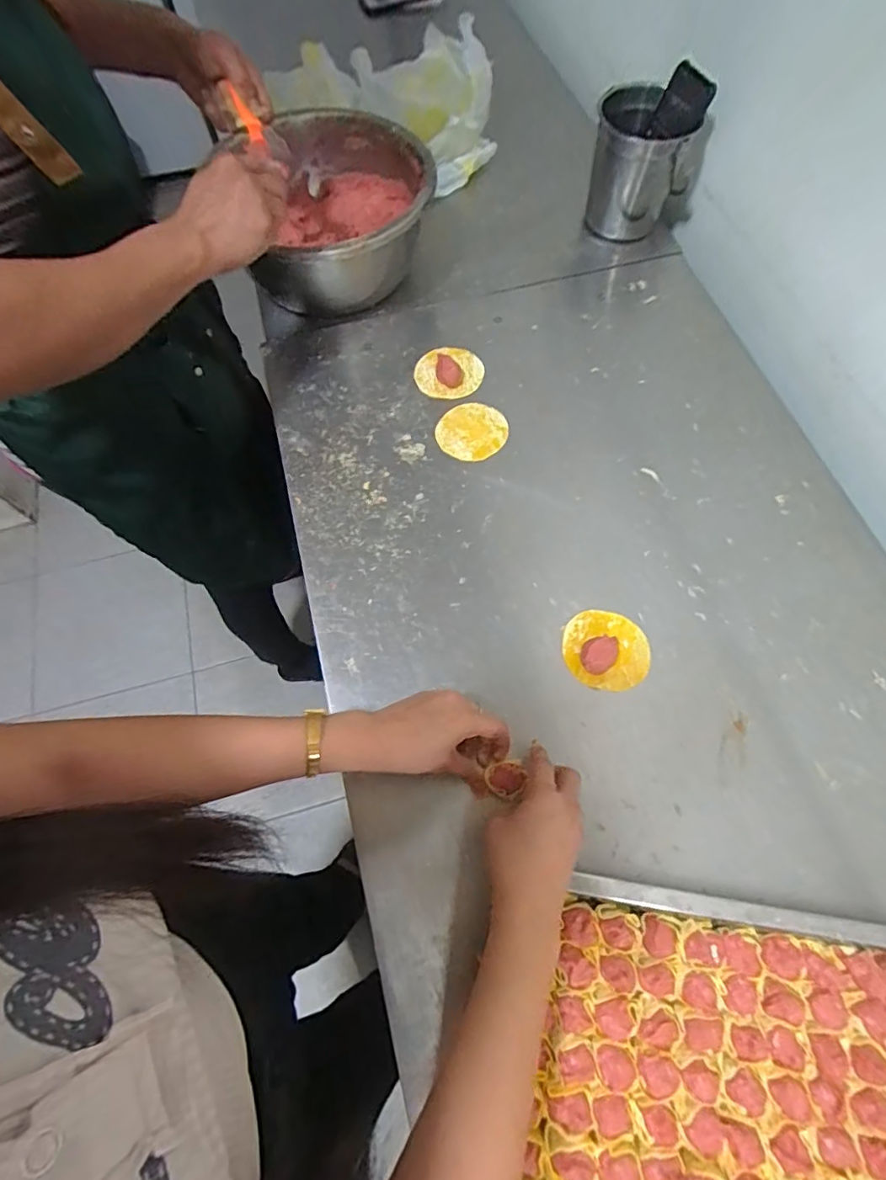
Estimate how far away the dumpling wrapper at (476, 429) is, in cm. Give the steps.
Edge pixels: (434, 431), (509, 431)
Actual span ≈ 9.0 cm
Span in pixels = 509 - 434 = 75 px
Focal length ≈ 540 px
Distance = focal length * actual span / span in pixels = 540 * 9.0 / 75 = 64.8 cm
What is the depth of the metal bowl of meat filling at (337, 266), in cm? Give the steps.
Edge pixels: (341, 109), (341, 319)
Actual span ≈ 27.2 cm
Span in pixels = 319 - 109 = 210 px
Distance = focal length * actual span / span in pixels = 540 * 27.2 / 210 = 69.9 cm
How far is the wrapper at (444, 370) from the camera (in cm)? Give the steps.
Edge pixels: (413, 373), (485, 373)
Actual span ≈ 9.0 cm
Span in pixels = 485 - 413 = 72 px
Distance = focal length * actual span / span in pixels = 540 * 9.0 / 72 = 67.5 cm
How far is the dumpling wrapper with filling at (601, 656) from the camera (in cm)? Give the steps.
Edge pixels: (561, 651), (651, 651)
Actual span ≈ 8.8 cm
Span in pixels = 651 - 561 = 90 px
Distance = focal length * actual span / span in pixels = 540 * 8.8 / 90 = 52.8 cm
